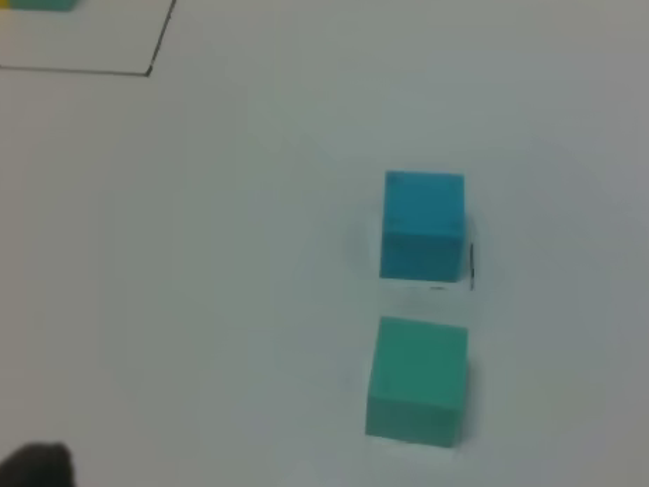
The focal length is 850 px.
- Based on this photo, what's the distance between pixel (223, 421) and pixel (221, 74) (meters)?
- 0.242 meters
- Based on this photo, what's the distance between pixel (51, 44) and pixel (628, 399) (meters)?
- 0.406 meters
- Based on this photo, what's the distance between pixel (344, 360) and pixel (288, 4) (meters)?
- 0.284 meters
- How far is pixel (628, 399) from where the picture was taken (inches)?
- 15.6 inches
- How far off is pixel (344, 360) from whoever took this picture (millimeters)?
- 409 millimeters
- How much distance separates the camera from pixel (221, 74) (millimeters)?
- 540 millimeters
